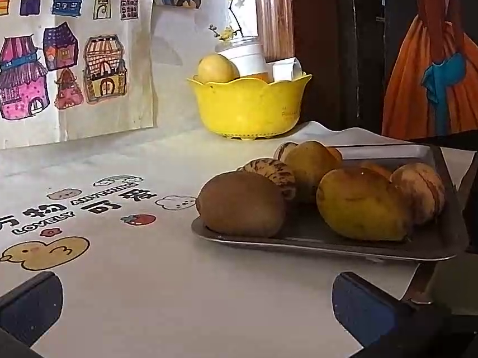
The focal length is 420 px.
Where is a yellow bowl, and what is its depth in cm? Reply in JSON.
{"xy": [251, 109], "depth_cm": 62.5}
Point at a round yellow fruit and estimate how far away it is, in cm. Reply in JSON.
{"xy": [216, 68], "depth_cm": 61.2}
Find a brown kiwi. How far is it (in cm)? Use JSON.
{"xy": [241, 204], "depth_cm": 29.3}
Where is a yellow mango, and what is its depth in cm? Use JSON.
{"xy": [363, 204], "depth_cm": 26.3}
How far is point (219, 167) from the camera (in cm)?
52.3
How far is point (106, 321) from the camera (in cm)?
21.6
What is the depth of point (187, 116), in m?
0.753
